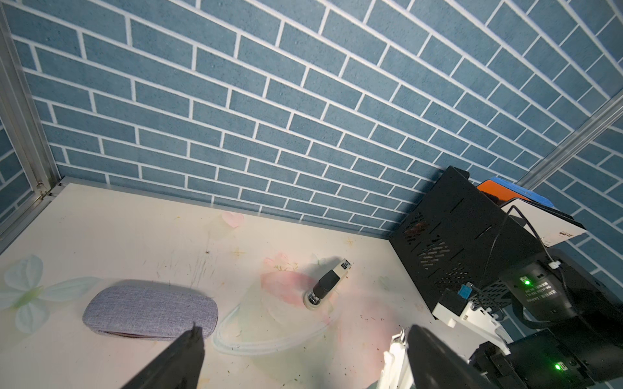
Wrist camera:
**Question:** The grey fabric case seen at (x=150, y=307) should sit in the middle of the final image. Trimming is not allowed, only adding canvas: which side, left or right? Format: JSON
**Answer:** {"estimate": "left"}

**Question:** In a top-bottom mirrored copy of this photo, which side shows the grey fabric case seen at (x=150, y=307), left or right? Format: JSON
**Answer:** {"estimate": "left"}

